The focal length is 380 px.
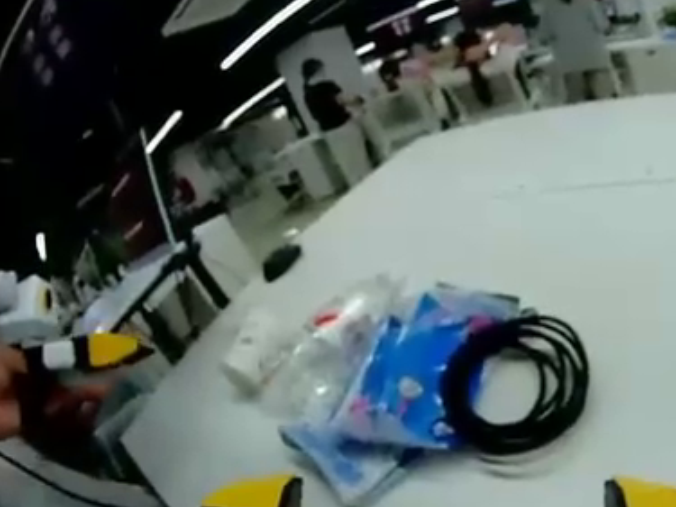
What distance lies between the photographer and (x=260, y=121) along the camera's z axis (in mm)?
5140

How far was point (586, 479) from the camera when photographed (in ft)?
0.504

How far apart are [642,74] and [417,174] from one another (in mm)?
2665

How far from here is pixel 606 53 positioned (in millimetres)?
1897

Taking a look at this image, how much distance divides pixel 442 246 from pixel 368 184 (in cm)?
51.6

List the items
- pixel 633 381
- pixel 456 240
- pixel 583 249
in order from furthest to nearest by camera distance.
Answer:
pixel 456 240
pixel 583 249
pixel 633 381

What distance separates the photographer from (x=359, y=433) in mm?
246

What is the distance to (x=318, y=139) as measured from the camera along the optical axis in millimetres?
3879

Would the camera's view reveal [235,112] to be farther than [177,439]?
Yes

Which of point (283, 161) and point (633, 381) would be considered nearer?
point (633, 381)

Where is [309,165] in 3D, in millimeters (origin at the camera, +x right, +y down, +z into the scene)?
(-342, -955, 4091)

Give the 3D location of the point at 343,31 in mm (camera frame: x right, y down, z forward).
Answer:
(-122, -2978, 4546)

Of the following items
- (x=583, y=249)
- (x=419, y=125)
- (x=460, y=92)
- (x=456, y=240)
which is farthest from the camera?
(x=419, y=125)

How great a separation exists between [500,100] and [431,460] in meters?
2.589

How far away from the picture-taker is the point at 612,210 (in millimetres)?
364

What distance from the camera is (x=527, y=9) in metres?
2.433

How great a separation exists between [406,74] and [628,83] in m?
1.762

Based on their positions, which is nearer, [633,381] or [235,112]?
[633,381]

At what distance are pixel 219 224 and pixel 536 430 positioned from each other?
207.1 centimetres

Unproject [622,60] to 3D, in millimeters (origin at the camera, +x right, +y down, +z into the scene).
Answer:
(2015, -1609, 2055)

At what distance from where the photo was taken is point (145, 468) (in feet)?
1.342

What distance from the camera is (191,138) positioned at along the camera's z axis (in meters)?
4.997

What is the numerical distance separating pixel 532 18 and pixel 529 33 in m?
0.143
